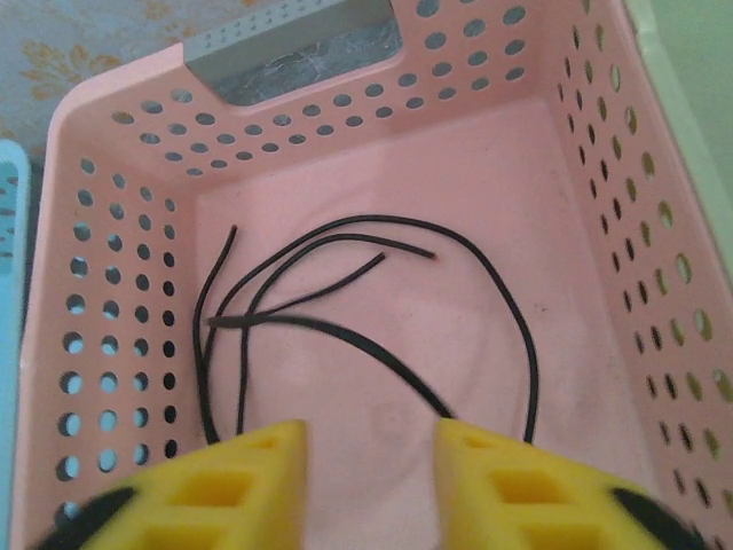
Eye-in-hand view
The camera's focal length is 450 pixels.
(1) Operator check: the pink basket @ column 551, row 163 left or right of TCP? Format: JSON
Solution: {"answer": "right"}
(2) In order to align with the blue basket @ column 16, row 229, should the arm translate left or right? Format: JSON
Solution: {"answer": "left"}
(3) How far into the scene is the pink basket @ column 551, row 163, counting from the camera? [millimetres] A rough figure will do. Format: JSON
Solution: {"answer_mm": 197}
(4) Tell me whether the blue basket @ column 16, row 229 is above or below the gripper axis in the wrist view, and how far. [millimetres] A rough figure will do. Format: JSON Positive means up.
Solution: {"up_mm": 12}
